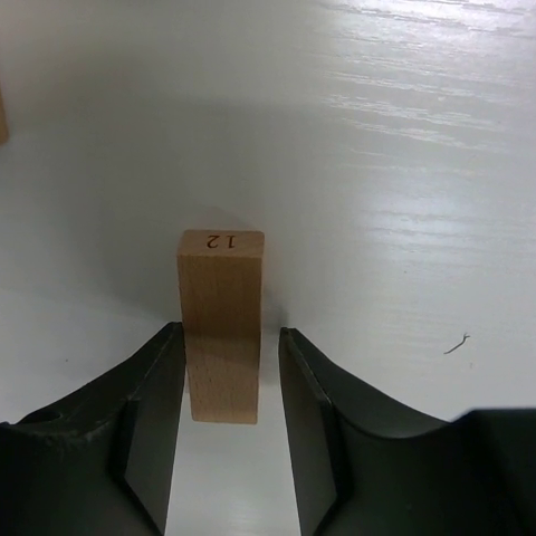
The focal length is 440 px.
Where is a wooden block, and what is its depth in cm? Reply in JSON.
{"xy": [220, 262], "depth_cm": 12.2}
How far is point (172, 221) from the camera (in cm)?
13.3
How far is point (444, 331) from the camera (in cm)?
15.0
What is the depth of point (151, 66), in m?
0.108
